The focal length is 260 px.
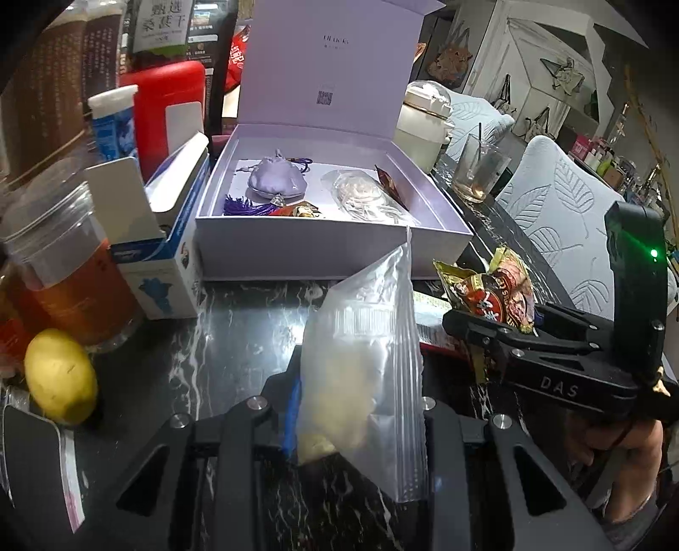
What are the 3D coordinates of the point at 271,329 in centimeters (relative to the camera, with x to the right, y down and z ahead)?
(-4.6, 2.9, 17.2)

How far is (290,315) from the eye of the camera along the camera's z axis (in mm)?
183

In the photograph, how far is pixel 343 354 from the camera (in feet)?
0.272

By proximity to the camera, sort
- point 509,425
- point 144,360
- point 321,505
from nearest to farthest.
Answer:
point 509,425, point 321,505, point 144,360

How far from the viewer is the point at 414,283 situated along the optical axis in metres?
0.231

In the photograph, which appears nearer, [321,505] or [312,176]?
[321,505]

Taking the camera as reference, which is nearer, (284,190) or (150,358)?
(150,358)

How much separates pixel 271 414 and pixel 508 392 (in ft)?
0.654

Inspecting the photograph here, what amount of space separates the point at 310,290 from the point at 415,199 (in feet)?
0.586

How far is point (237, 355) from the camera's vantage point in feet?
0.505

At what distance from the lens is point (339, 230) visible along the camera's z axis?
0.174m

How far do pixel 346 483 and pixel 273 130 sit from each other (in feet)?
1.231

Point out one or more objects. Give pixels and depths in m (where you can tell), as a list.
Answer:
- dark marbled counter (238, 335): 0.163 m
- clear zip bag (364, 352)
- orange-filled jar (68, 263)
- clear plastic packet (364, 197)
- purple pouch (276, 182): 0.248 m
- open lavender box (335, 245): 0.184 m

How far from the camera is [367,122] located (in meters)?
0.310

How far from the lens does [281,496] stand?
10.5 centimetres

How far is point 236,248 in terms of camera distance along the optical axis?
16.7 centimetres

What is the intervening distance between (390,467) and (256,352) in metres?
0.118

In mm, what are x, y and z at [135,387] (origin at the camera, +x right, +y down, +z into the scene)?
(-128, 64, 118)
